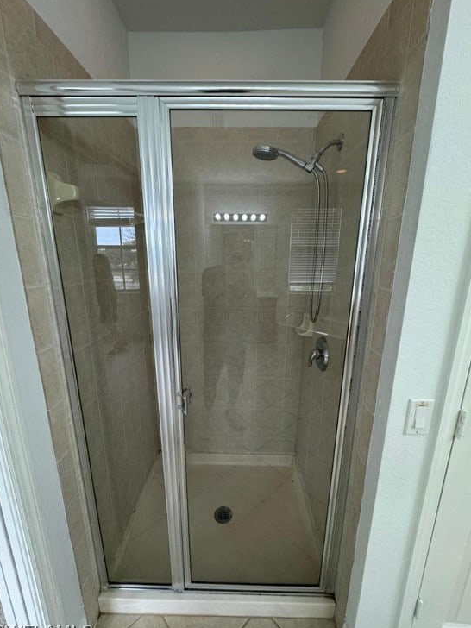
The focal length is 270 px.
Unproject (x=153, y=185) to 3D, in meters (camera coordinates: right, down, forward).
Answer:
(-0.27, -0.43, 0.91)

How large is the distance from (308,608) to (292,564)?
168mm

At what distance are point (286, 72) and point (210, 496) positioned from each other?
2643mm

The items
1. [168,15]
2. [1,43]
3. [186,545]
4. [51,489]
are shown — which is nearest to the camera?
[1,43]

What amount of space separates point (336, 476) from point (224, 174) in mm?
1613

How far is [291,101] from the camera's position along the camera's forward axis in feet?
2.79

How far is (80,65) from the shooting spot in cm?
119

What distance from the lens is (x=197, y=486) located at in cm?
142

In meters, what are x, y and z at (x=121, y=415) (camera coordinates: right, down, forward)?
(-0.57, 0.51, 1.34)

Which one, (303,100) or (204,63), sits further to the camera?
(204,63)

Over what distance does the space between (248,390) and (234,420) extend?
25 cm

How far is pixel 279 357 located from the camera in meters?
1.85

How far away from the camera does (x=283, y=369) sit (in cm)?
186

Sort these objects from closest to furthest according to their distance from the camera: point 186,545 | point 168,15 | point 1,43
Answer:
point 1,43, point 186,545, point 168,15

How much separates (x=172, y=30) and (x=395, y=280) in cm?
199

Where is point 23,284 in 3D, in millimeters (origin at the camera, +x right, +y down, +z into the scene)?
(-640, -89, 814)

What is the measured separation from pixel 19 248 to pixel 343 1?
180cm

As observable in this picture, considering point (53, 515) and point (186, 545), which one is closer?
point (53, 515)

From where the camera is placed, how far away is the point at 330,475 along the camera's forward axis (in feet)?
3.90

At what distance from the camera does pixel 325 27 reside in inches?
62.5

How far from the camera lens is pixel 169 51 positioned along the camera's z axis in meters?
1.69

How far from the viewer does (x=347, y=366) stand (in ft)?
3.42

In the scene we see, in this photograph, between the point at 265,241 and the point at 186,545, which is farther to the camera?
the point at 265,241
